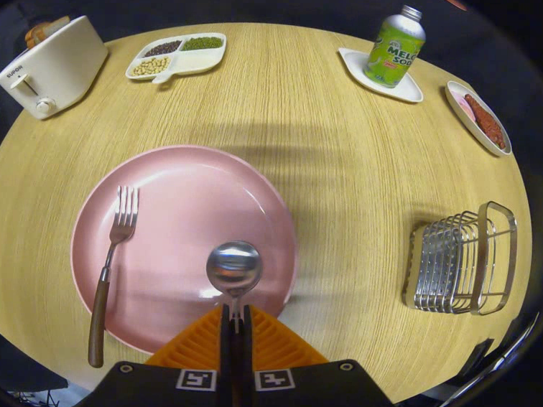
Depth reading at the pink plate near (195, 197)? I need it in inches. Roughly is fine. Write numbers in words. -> nine inches
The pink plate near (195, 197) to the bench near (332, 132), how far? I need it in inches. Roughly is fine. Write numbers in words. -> seven inches
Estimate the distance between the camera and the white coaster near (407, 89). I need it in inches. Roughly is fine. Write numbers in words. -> twelve inches
